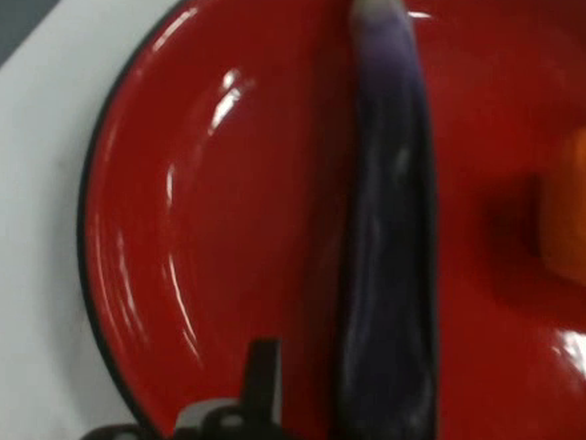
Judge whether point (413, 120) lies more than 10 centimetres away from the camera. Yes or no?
Yes.

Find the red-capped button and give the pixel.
Not in this picture.

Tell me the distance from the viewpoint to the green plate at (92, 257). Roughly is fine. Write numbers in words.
Not found.

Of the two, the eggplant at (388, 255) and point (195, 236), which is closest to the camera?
The eggplant at (388, 255).

